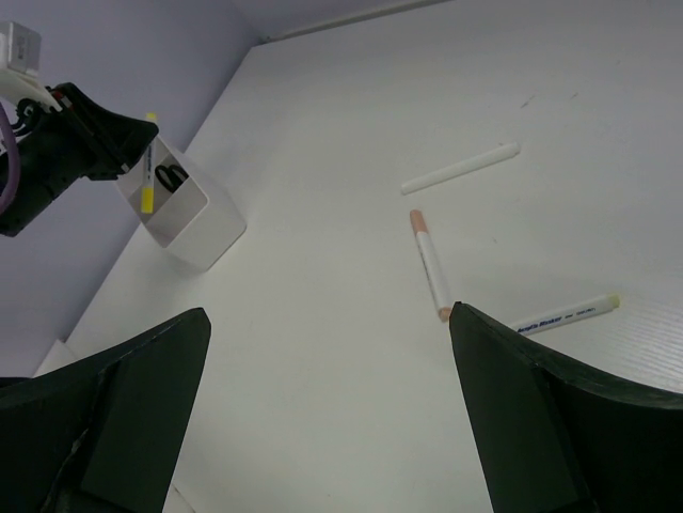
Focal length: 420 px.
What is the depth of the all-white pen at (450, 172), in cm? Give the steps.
Real size: about 12.1 cm
Opposite edges: (401, 190), (520, 147)
Size in the image = sqrt((520 - 401)^2 + (190 - 147)^2) = 127 px
Distance from the camera = focal length * real size / size in the image = 420 * 12.1 / 127 = 40.0 cm
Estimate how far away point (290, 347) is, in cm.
44.0
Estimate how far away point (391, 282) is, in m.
0.407
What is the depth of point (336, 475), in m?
0.348
